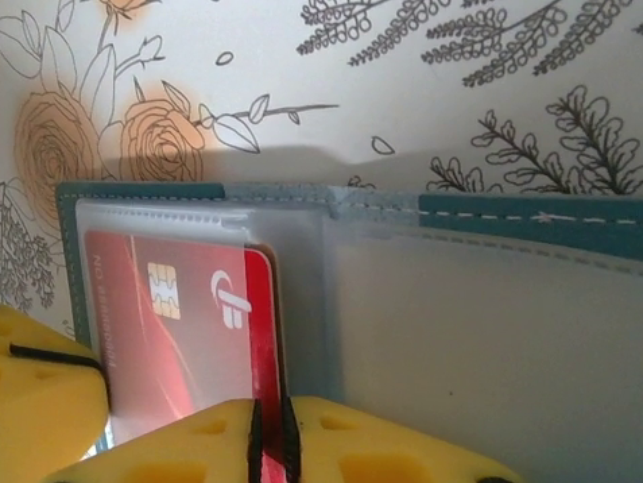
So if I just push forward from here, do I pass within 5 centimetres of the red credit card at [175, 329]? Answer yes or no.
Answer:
Yes
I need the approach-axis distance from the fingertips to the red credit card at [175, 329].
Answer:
Roughly 1.5 centimetres
